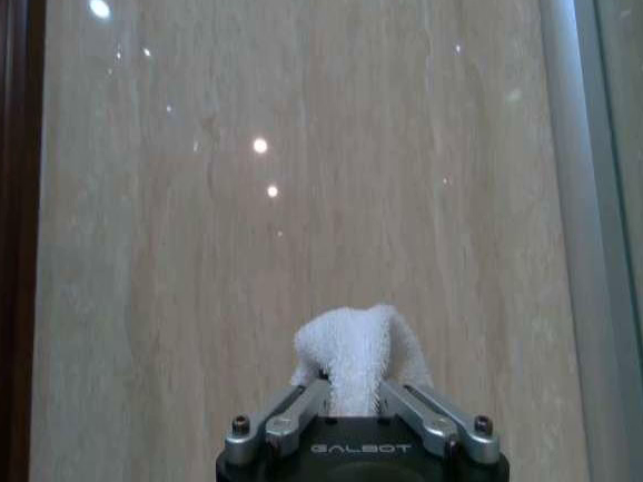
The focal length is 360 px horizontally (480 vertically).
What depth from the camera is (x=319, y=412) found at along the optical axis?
18.0 centimetres

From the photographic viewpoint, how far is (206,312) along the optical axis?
12.27 inches

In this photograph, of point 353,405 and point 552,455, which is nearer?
point 353,405

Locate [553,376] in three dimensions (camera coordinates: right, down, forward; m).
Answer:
(0.206, 0.090, 0.310)

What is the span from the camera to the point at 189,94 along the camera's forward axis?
33.3 centimetres

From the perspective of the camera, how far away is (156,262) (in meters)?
0.314

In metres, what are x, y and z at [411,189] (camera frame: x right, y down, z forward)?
(0.082, -0.035, 0.331)

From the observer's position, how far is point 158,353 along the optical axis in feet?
1.002

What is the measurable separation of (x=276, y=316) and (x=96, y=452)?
0.553 feet

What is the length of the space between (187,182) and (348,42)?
0.583 feet

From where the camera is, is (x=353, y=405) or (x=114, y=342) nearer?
(x=353, y=405)

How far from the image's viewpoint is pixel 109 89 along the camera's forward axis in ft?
1.084

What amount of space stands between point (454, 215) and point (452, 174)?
2.9 cm

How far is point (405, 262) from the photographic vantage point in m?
0.322

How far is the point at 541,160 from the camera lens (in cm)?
33.6

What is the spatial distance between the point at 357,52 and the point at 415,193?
114mm

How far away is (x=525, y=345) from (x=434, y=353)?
8.2 centimetres

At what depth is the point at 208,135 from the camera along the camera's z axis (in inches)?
12.98

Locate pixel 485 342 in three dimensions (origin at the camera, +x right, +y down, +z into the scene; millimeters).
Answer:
(146, 68, 315)

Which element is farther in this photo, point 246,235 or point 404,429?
point 246,235

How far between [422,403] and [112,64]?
13.29 inches
